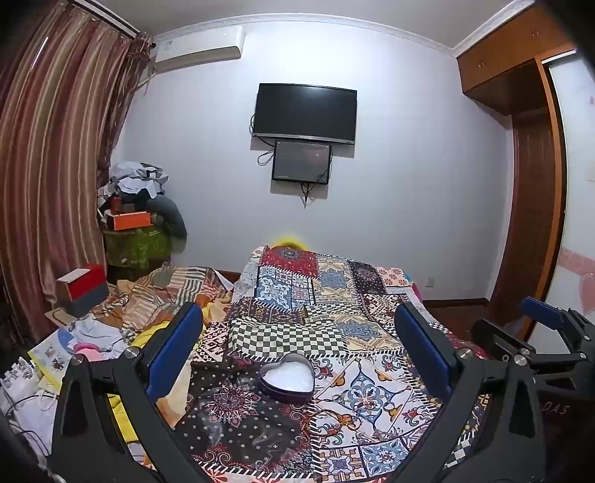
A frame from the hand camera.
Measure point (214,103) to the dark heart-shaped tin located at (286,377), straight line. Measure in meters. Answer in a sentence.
I'd say 1.88 meters.

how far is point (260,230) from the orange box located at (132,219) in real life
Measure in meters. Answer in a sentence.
It's about 0.96 meters.

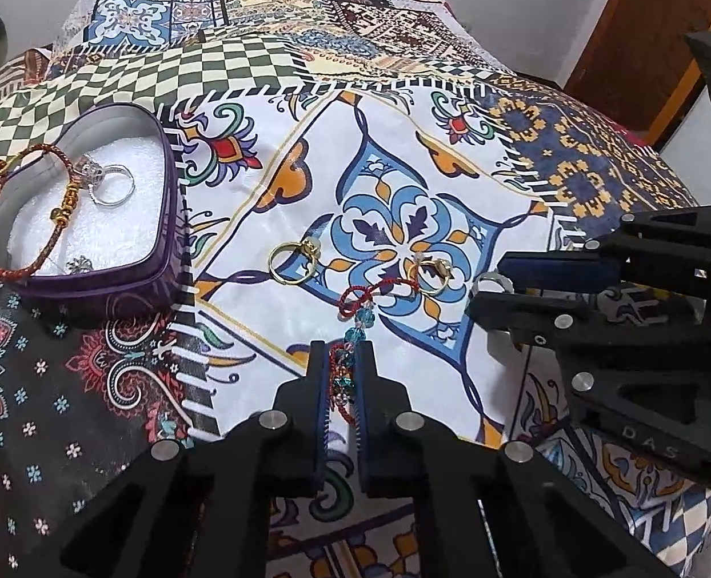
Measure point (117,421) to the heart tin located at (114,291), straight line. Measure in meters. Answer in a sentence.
I'd say 0.05 meters.

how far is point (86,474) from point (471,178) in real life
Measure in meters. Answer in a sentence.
It's about 0.23 meters.

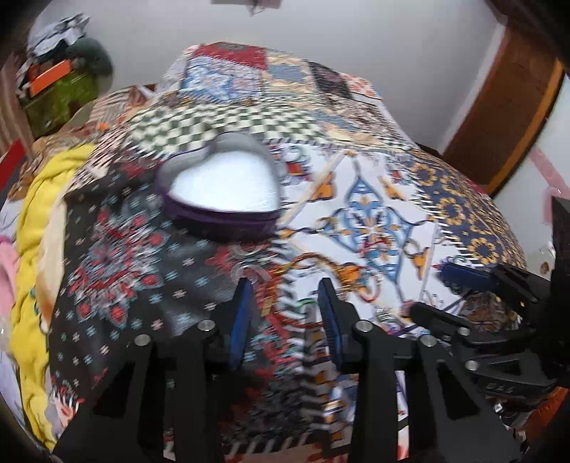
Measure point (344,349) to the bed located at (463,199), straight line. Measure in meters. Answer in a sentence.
I'd say 0.29 meters.

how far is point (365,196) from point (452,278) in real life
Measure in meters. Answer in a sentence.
It's about 0.12 meters.

